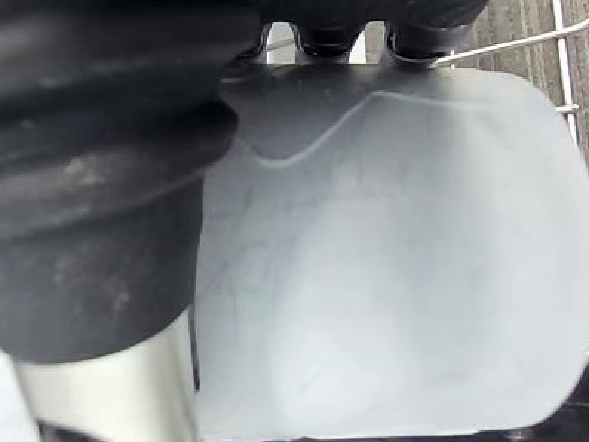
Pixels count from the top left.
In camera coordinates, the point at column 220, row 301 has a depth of 0.088 meters.
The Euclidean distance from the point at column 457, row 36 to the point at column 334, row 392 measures 0.080 meters.
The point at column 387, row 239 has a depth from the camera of 0.092 meters.
